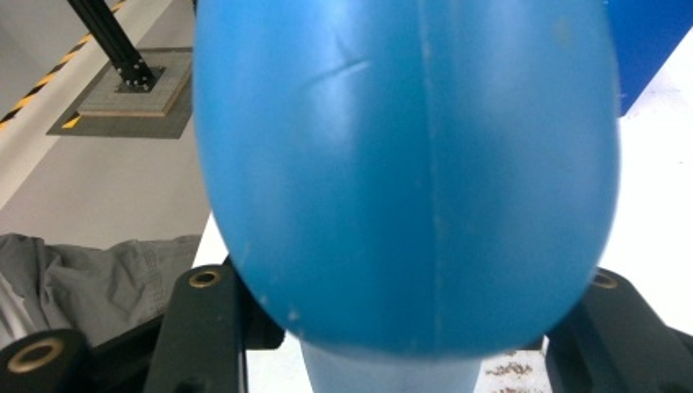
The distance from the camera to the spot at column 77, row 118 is 1433 mm.
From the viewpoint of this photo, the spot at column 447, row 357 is 59 mm away.
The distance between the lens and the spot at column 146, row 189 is 1187 mm.
